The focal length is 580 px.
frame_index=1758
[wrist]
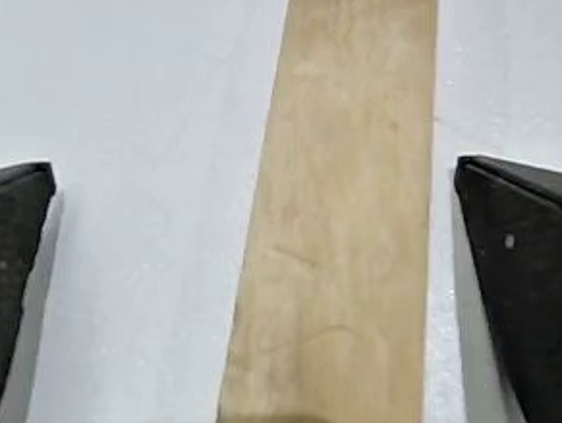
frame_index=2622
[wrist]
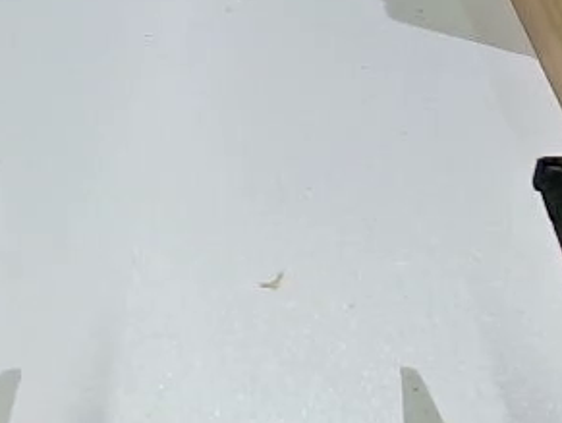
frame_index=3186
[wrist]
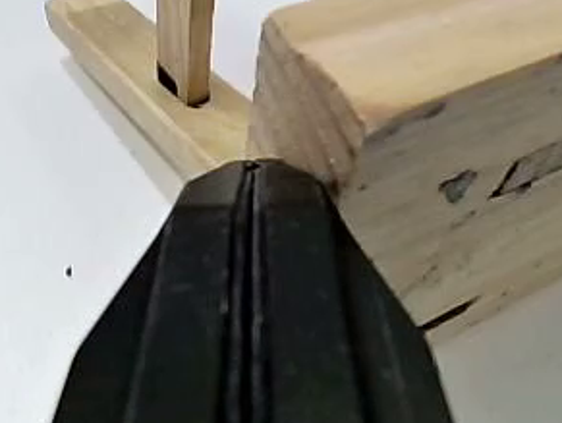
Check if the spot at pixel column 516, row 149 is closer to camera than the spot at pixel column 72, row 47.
yep
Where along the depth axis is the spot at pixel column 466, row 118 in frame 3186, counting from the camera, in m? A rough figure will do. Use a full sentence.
The distance from the camera to the spot at pixel column 466, row 118 in frame 3186 comes out to 0.08m.
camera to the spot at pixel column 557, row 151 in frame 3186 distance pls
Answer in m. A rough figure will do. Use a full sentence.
From the lens, the spot at pixel column 557, row 151 in frame 3186 is about 0.11m away.
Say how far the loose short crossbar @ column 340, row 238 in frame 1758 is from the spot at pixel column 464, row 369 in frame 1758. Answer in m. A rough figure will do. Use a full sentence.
A straight line from the loose short crossbar @ column 340, row 238 in frame 1758 to the spot at pixel column 464, row 369 in frame 1758 would be 0.03m long.
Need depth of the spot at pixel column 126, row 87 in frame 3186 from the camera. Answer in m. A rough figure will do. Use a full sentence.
The distance between the lens and the spot at pixel column 126, row 87 in frame 3186 is 0.25m.
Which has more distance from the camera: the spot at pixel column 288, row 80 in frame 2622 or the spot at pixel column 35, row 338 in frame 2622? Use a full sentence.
Looking at the spot at pixel column 35, row 338 in frame 2622 and the spot at pixel column 288, row 80 in frame 2622, the one further back is the spot at pixel column 288, row 80 in frame 2622.
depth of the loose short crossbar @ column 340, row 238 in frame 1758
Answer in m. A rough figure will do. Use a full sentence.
The camera is separated from the loose short crossbar @ column 340, row 238 in frame 1758 by 0.08m.
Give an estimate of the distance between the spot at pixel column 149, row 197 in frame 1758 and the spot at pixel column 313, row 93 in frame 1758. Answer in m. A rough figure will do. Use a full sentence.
The Euclidean distance from the spot at pixel column 149, row 197 in frame 1758 to the spot at pixel column 313, row 93 in frame 1758 measures 0.03m.
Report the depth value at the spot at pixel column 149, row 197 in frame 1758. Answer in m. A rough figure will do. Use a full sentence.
The photo places the spot at pixel column 149, row 197 in frame 1758 at a depth of 0.10m.
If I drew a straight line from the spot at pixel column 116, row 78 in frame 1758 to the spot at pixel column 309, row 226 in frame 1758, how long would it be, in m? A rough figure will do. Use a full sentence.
distance from the spot at pixel column 116, row 78 in frame 1758 to the spot at pixel column 309, row 226 in frame 1758 is roughly 0.05m
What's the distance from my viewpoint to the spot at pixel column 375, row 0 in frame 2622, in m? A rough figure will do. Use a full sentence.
Relative to the camera, the spot at pixel column 375, row 0 in frame 2622 sits at a depth of 0.23m.
